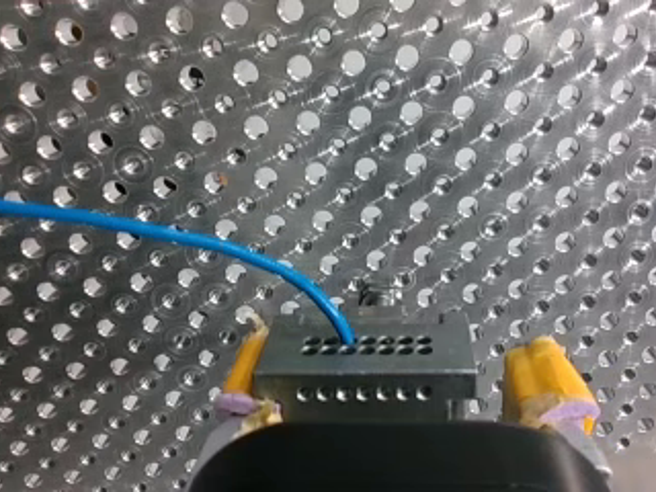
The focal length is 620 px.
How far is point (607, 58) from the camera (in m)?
0.230
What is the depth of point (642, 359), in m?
0.284
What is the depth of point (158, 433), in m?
0.295
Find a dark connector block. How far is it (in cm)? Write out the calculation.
Pixel: (367, 376)
Edges: (255, 369), (476, 369)
Span in pixels = 476 - 255 = 221 px
Physical span: about 4.7 cm
Distance = focal length * physical span / span in pixels = 620 * 4.7 / 221 = 13.2 cm
